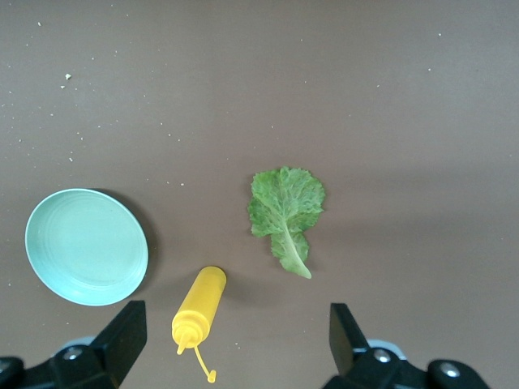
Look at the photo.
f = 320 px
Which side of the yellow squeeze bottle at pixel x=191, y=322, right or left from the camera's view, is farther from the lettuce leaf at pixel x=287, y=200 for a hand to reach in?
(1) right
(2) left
2
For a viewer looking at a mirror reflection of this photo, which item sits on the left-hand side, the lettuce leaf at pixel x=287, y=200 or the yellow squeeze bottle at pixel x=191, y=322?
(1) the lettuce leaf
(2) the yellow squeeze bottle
1
